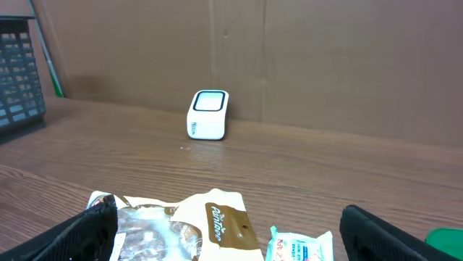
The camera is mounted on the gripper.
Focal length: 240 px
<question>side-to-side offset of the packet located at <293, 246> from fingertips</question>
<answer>right by 7.0 cm</answer>
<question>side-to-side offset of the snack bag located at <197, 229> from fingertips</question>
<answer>left by 4.0 cm</answer>
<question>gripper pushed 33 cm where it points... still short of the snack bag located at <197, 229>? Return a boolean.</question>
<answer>false</answer>
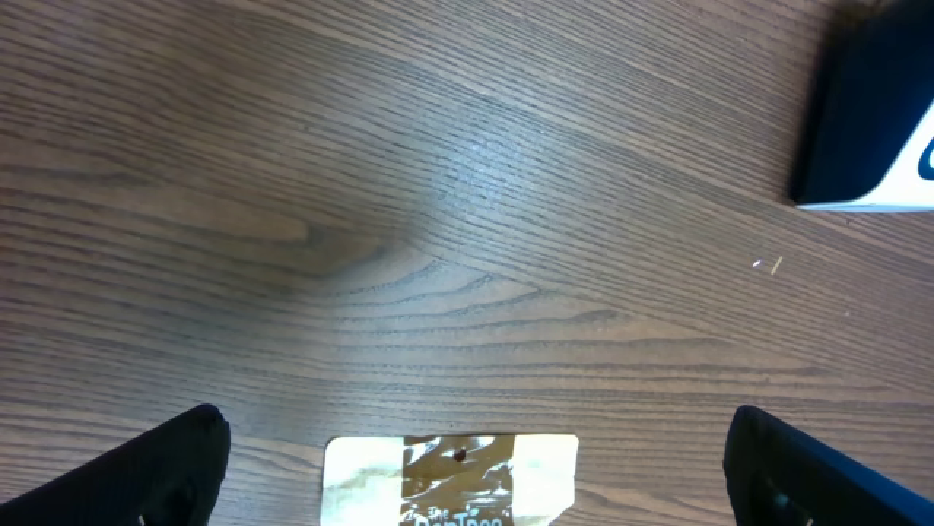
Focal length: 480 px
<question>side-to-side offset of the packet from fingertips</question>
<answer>right by 0.3 cm</answer>
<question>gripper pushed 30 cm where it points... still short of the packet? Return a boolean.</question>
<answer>false</answer>
